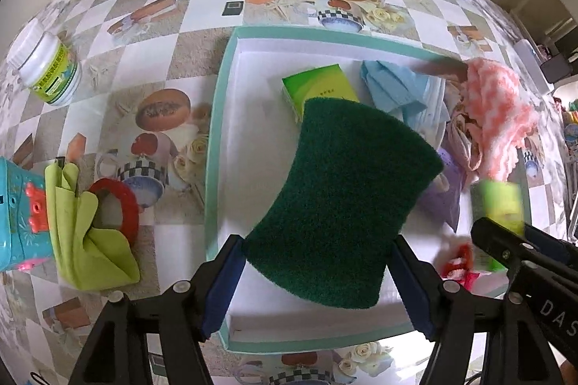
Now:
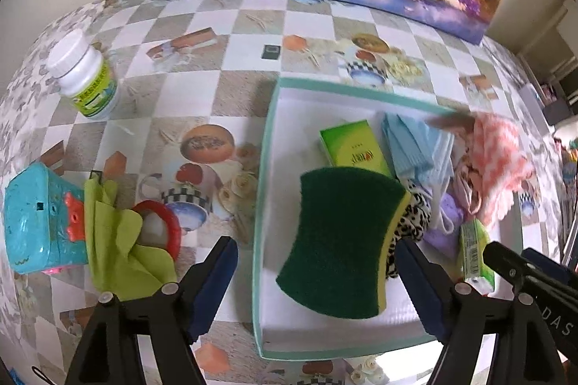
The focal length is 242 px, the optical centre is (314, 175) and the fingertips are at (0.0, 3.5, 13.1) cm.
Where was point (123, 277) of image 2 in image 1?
[84, 265]
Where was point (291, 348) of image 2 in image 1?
[266, 338]
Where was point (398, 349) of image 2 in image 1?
[392, 336]
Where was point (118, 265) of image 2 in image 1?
[78, 253]
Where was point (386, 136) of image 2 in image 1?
[365, 82]
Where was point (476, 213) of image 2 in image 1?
[477, 170]
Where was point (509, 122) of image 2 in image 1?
[507, 67]
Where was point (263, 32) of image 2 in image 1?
out of view
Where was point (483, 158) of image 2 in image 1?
[482, 105]
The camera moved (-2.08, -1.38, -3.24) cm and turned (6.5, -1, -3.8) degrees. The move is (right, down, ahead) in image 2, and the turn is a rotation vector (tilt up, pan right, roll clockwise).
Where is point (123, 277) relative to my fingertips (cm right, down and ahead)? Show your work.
Same point in image 1: (84, 265)
Lens distortion: too large to triangulate
Depth ≈ 13.1 cm
Right of the camera ≈ -14.8 cm
Down from the camera ≈ 7.8 cm
From the fingertips = (right, down, depth) − fingertips = (-14.8, 7.8, 13.1) − (0.0, 3.5, 13.1) = (-14.8, 4.3, 0.0) cm
Is that point where the fingertips would close? no
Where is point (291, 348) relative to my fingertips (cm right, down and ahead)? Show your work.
Same point in image 1: (266, 338)
Lens distortion: too large to triangulate
Depth ≈ 15.6 cm
Right of the camera ≈ -1.8 cm
Down from the camera ≈ 13.8 cm
From the fingertips = (right, down, depth) − fingertips = (-1.8, 13.8, 15.6) − (0.0, 3.5, 13.1) = (-1.8, 10.3, 2.5) cm
Is that point where the fingertips would close? no
